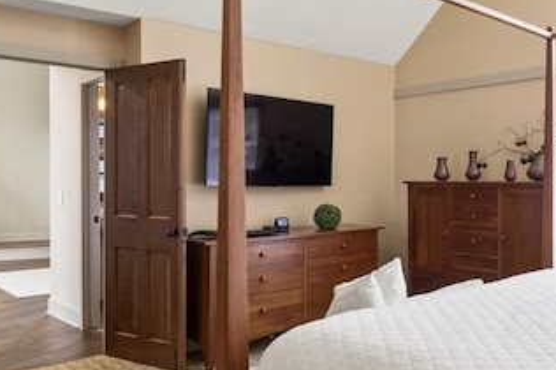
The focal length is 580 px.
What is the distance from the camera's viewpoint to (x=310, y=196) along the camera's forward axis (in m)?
5.17

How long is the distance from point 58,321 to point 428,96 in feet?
12.7

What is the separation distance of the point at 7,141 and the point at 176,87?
7121 millimetres

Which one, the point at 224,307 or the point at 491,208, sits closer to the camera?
the point at 224,307

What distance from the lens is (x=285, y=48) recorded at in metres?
5.03

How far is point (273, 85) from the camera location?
4947mm

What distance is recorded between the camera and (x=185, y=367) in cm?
400

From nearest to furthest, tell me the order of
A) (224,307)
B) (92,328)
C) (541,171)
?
(224,307) → (541,171) → (92,328)

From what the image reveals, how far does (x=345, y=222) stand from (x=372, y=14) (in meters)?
1.88

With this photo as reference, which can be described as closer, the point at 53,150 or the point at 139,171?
the point at 139,171

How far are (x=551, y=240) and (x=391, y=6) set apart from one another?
2.79 meters

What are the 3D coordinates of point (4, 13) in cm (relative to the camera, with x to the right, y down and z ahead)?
(-176, -113, 418)

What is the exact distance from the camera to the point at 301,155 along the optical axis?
494cm

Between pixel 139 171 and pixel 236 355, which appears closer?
pixel 236 355

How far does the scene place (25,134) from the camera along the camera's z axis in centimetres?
1025

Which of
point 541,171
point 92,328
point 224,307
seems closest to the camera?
point 224,307

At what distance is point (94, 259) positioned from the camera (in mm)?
4989

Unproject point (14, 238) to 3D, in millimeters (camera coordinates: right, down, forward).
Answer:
(-4134, 877, 10071)

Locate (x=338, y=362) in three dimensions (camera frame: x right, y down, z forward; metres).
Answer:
(0.17, 0.48, 1.54)

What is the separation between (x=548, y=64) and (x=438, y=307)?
6.22 feet

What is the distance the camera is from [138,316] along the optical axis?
4.19m

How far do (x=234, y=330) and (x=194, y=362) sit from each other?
2570mm

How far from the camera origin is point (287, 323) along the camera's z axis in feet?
14.2
